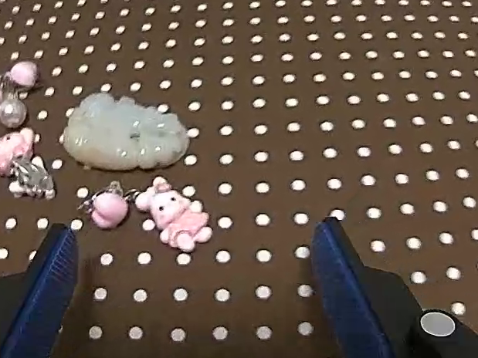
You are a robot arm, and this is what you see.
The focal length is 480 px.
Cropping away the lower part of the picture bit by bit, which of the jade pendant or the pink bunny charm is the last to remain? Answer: The jade pendant
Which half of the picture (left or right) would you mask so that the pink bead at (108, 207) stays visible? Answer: Right
